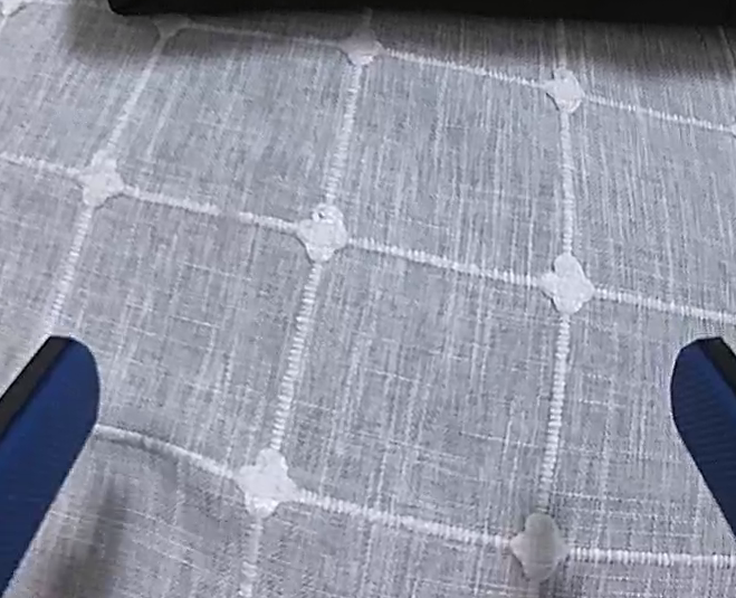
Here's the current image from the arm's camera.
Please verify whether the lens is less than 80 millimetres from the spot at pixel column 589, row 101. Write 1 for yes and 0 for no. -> 0
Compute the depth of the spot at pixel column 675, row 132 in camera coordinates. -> The spot at pixel column 675, row 132 sits about 191 millimetres away.
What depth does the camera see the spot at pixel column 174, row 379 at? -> Looks like 159 millimetres.
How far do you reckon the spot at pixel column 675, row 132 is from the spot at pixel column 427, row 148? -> Around 78 millimetres.
